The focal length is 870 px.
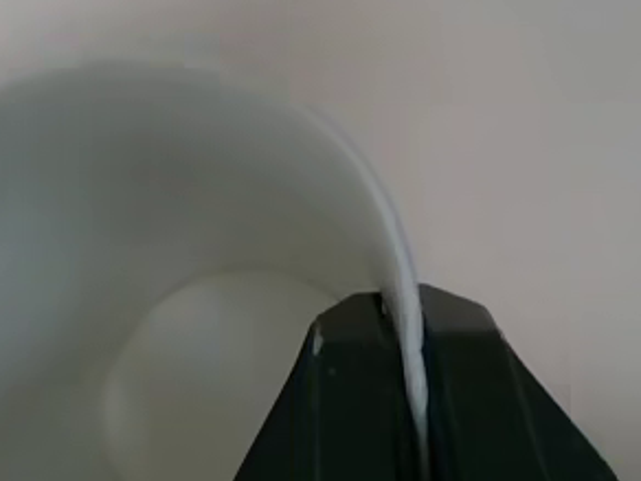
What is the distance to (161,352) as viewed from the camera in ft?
0.475

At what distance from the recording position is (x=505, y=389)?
0.071 m

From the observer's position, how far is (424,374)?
2.92 inches

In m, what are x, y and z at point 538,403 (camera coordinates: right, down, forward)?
(0.017, 0.013, 0.070)

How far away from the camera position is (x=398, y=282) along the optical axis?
80 mm

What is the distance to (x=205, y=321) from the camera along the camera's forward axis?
14.5cm

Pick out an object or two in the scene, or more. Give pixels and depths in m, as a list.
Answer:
- tan paper cup (5, 339): 0.117 m

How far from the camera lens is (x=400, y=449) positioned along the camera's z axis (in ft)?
0.223

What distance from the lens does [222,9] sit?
226mm

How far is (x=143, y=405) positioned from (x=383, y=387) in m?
0.082

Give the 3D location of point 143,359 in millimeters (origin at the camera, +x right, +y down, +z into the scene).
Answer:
(-30, 20, 145)

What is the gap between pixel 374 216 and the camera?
0.282 ft
